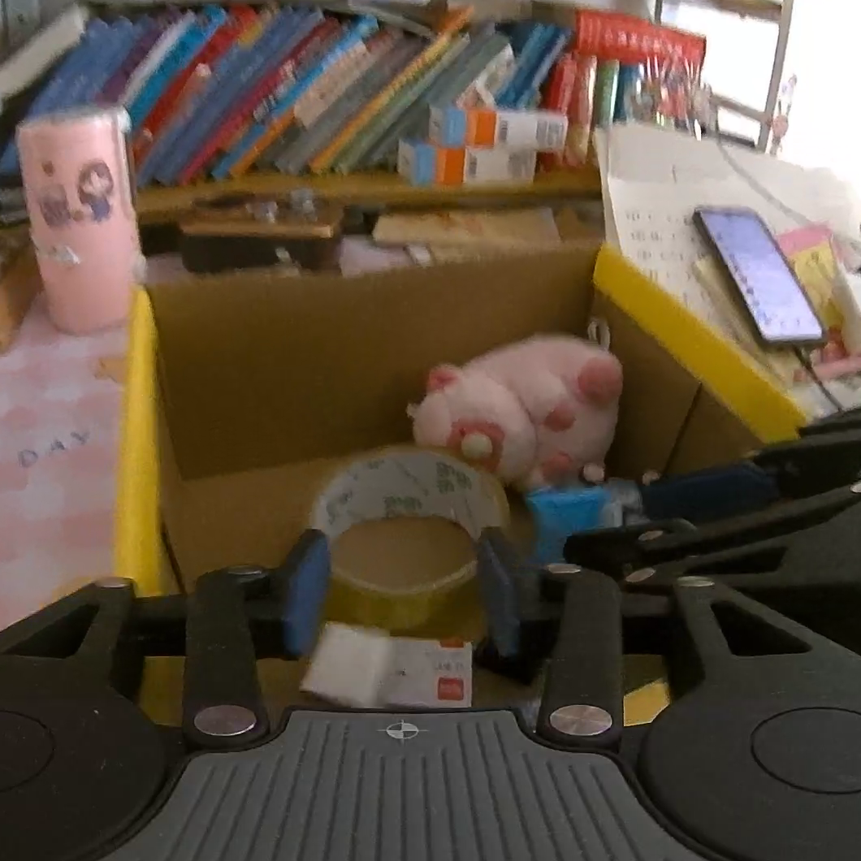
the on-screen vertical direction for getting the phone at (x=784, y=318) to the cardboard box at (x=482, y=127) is up
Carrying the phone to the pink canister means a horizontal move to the left in the frame.
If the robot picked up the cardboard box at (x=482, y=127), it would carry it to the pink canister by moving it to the left in the frame.
